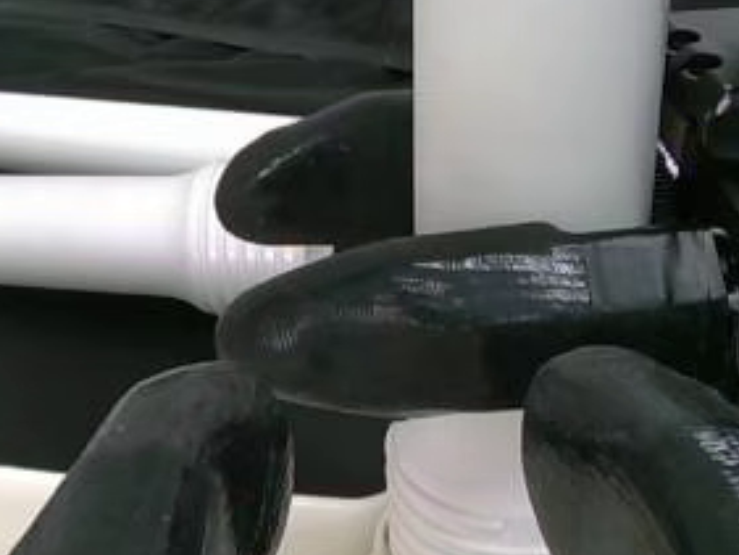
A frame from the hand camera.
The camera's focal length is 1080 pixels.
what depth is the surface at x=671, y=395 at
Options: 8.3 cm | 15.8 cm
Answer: 8.3 cm
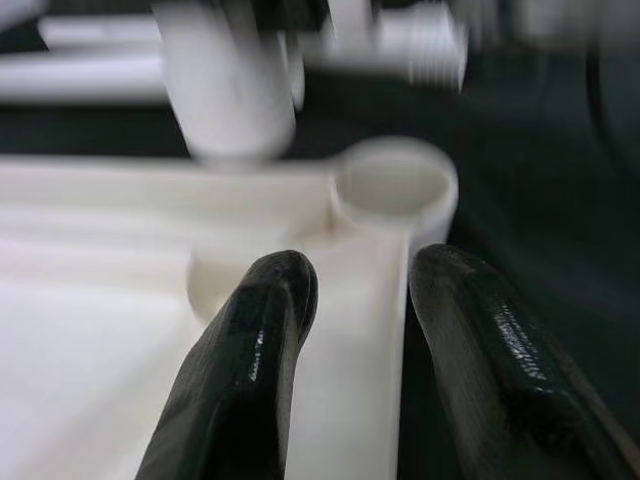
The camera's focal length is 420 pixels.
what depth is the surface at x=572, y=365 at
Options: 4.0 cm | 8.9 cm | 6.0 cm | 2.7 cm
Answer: 6.0 cm
